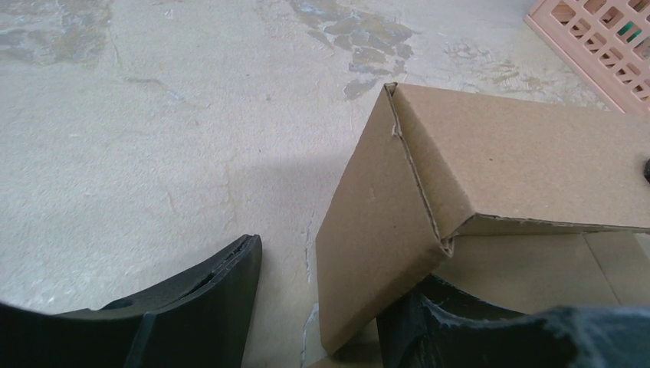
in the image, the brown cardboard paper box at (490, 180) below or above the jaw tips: Above.
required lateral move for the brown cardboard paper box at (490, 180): Right.
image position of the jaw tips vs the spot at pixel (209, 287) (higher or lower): Higher.
